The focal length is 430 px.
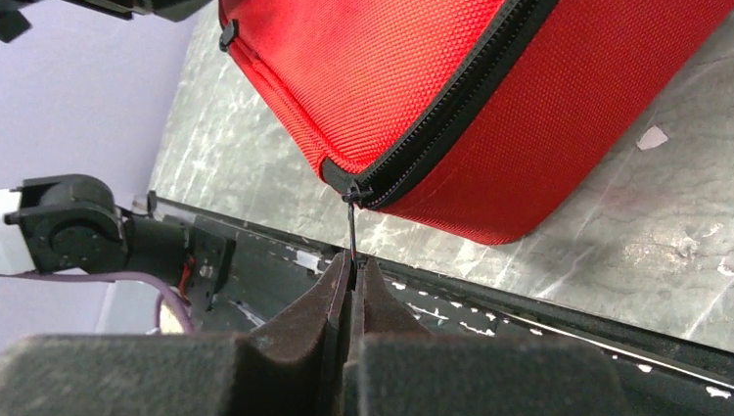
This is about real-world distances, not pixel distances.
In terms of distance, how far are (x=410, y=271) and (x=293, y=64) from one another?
0.125 metres

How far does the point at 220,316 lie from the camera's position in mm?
378

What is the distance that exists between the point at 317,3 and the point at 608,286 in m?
0.172

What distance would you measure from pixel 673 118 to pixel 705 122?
1.0 cm

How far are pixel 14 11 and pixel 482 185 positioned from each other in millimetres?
347

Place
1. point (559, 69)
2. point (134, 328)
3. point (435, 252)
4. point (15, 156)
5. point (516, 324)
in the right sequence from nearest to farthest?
point (559, 69)
point (516, 324)
point (435, 252)
point (134, 328)
point (15, 156)

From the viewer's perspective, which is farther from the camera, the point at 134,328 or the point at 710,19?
the point at 134,328

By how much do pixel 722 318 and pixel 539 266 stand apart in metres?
0.065

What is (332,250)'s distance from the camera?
30.1 centimetres

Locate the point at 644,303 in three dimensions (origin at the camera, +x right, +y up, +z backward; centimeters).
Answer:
(10.2, -3.5, -15.3)

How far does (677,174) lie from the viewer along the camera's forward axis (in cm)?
15.4

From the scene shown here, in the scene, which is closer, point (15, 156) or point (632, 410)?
point (632, 410)

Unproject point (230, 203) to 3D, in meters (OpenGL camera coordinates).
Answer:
(-0.138, 0.005, -0.432)

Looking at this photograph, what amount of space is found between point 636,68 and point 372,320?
12.7 cm

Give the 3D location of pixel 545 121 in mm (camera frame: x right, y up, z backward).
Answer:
(59, 28, -140)

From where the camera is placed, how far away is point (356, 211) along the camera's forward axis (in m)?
0.284

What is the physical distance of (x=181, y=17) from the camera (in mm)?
285

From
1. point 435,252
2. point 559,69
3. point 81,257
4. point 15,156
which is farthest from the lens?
point 15,156

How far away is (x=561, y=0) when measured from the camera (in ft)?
0.375

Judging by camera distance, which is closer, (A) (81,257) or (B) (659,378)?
(B) (659,378)

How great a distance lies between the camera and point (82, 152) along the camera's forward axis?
0.637 m

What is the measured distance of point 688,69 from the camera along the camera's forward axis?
0.160 m

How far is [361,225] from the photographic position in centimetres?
27.8
